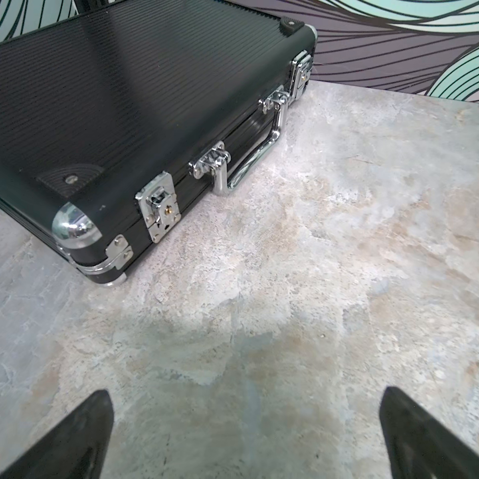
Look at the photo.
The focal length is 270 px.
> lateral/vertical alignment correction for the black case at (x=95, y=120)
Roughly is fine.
10 cm to the left and 8 cm up
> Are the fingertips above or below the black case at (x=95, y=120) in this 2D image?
below
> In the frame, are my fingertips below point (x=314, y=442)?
no
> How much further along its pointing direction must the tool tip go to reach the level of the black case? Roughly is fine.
roughly 13 cm
